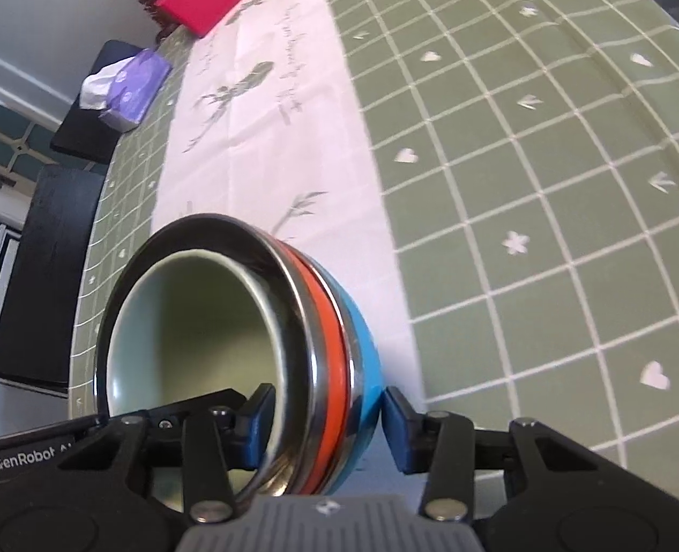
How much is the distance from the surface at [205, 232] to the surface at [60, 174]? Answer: Around 70.7 cm
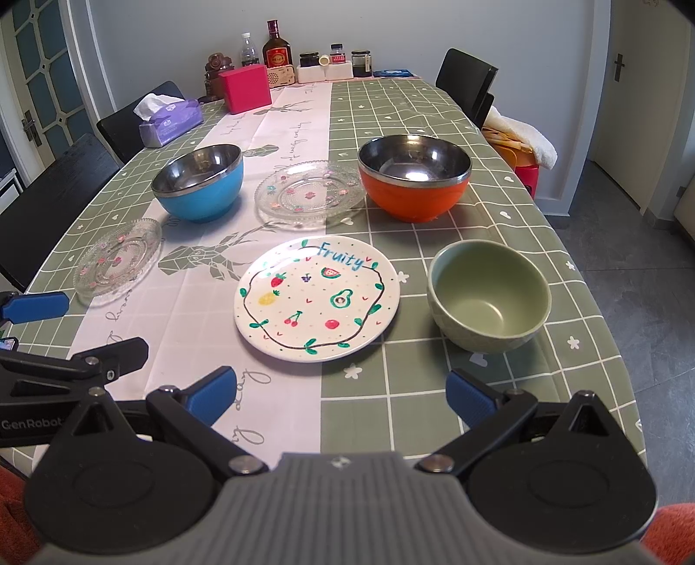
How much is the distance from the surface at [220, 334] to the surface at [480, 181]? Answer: Around 39.3 cm
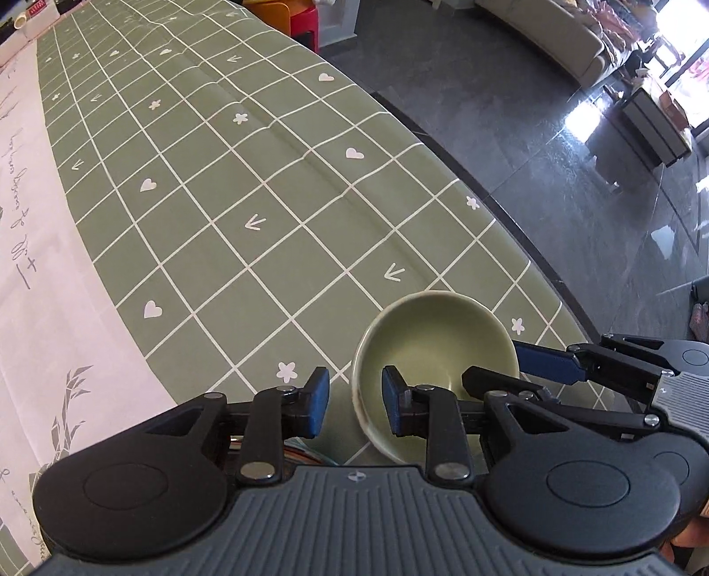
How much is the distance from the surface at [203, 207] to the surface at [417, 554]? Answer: Around 24.8 cm
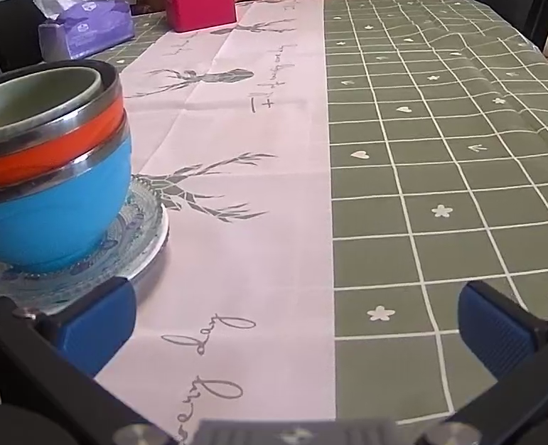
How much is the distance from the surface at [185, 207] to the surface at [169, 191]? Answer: Around 3.1 cm
